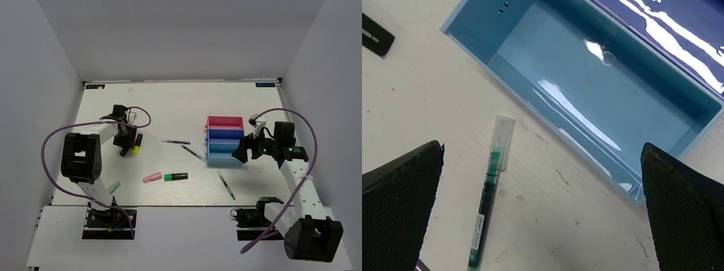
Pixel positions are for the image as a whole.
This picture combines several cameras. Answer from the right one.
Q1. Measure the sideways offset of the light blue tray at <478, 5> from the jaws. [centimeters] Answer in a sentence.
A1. Measured sideways from the fingers, the position of the light blue tray at <478, 5> is 4.7 cm to the left.

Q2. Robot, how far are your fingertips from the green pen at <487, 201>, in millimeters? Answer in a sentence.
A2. Measured from the fingertips, the green pen at <487, 201> is 165 mm away.

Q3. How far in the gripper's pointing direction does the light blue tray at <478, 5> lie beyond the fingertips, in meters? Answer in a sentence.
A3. Depth-wise, along the approach, the light blue tray at <478, 5> lies in front of the fingers by 0.125 m.

